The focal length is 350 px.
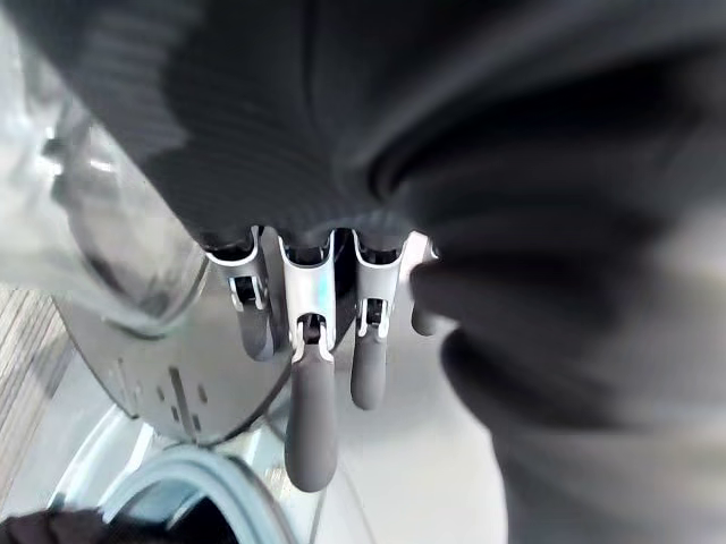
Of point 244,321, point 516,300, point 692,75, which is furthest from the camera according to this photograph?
point 244,321

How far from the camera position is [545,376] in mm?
65

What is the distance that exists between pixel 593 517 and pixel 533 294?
53mm

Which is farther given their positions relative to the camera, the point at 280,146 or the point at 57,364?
the point at 57,364

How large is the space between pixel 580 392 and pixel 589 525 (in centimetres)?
3.8

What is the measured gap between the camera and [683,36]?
0.122 ft

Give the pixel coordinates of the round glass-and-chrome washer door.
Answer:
(136,353)

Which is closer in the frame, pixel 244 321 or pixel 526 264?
pixel 526 264

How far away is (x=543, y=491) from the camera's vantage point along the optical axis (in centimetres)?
7.8

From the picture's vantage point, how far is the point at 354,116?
59mm

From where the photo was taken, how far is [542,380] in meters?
0.065

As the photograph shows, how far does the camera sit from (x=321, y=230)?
10.0 centimetres

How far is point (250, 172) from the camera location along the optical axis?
77 mm

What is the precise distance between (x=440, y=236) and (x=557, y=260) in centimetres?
2.3

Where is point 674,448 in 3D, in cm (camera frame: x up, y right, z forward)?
(-2.7, 5.2, 6.1)

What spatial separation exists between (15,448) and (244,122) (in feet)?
2.363

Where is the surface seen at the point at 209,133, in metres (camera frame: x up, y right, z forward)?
(0.031, -0.031, 0.068)

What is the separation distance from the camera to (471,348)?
7.8 centimetres
